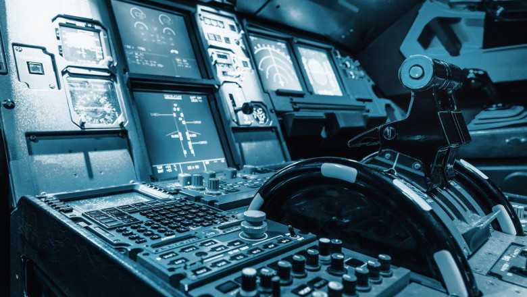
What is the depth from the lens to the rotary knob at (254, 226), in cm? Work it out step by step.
Opposite edges: (254, 210), (254, 239)
True size across the line of sight: about 2.6 cm
Size in pixels = 239 - 210 = 29 px
Focal length: about 380 px
Depth = focal length * true size / size in pixels = 380 * 2.6 / 29 = 34.1 cm
